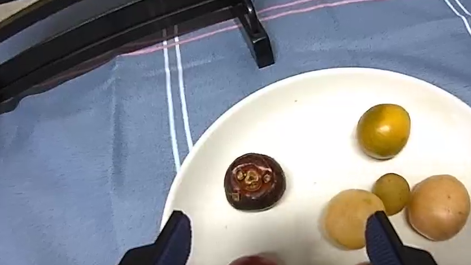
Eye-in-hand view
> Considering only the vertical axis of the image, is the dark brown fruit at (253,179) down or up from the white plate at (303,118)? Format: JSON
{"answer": "down"}
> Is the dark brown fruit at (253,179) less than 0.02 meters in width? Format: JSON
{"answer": false}
